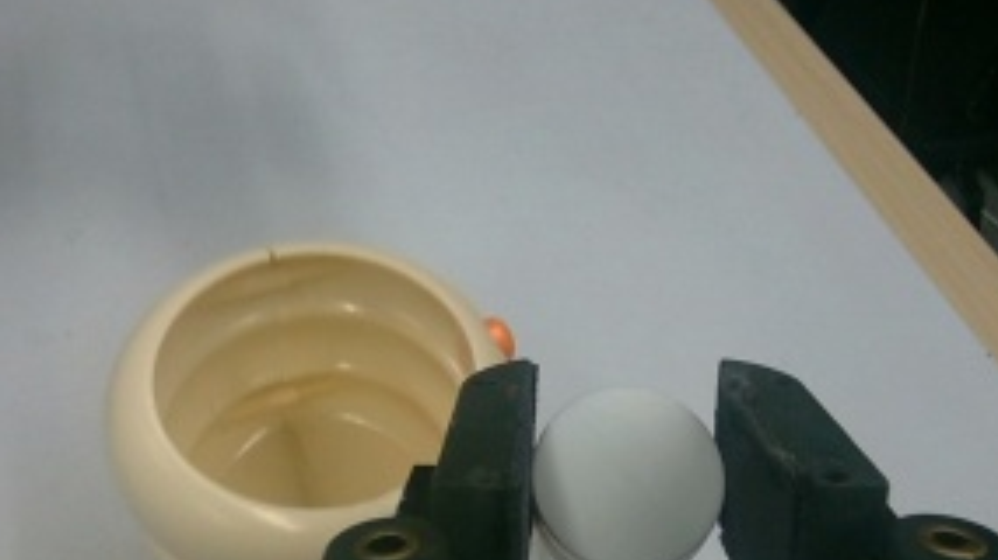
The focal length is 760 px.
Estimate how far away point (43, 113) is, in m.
0.344
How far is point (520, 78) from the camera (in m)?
0.443
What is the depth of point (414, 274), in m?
0.218
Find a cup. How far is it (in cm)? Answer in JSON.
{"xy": [295, 365], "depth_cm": 24.8}
